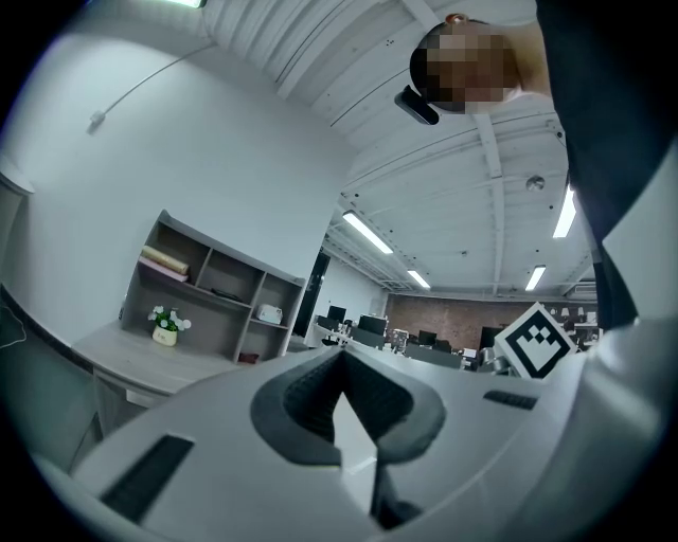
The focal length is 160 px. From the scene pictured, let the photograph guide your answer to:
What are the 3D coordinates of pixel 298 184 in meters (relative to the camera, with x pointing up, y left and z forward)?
(0.617, 0.290, 1.033)

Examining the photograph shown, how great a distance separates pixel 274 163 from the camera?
909mm

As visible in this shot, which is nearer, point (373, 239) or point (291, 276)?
point (291, 276)

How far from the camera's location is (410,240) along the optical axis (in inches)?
110.40

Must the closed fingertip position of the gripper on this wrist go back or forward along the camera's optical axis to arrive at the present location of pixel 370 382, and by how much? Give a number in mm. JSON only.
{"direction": "back", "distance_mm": 31}

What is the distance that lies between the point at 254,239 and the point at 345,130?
1.403m

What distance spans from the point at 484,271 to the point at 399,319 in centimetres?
294.8

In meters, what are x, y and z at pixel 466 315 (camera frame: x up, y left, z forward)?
(-1.290, -3.685, 3.822)

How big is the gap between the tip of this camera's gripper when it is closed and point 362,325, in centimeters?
293.2

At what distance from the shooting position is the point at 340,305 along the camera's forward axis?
4281 mm

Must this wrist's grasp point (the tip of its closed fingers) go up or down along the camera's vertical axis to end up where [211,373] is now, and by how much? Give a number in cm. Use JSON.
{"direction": "down", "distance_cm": 37.7}

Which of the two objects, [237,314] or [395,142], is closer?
[237,314]

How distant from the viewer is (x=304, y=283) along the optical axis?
0.959 meters

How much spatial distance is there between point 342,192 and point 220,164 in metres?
1.741

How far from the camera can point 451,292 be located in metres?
4.248

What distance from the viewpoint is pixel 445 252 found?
276.9 centimetres

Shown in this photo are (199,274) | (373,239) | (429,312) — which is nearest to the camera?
(199,274)

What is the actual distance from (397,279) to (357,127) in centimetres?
397.5

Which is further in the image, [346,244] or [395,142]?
[346,244]

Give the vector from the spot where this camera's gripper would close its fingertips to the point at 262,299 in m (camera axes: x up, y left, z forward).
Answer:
(-0.109, 0.462, 0.772)

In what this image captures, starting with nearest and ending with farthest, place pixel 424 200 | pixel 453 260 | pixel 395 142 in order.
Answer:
pixel 395 142
pixel 424 200
pixel 453 260

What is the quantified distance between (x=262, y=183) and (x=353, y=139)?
113.1 cm

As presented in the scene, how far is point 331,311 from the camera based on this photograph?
3.647 metres

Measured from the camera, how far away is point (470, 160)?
1106 mm

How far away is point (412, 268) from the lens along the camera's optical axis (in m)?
3.407

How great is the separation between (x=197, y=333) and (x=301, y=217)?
0.944 metres

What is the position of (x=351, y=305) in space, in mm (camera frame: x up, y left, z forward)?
(-975, -343, 4511)
